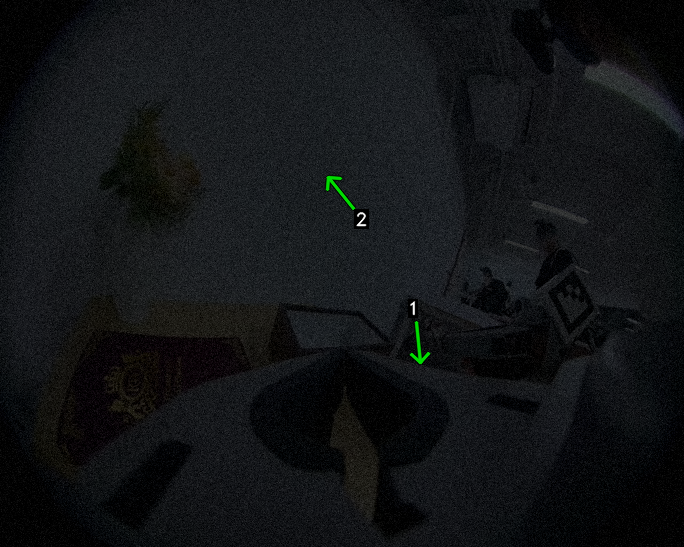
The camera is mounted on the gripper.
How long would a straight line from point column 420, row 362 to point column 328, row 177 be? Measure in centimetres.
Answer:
205.7
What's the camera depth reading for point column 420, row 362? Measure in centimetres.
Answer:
166.6
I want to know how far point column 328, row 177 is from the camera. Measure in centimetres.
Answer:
44.9
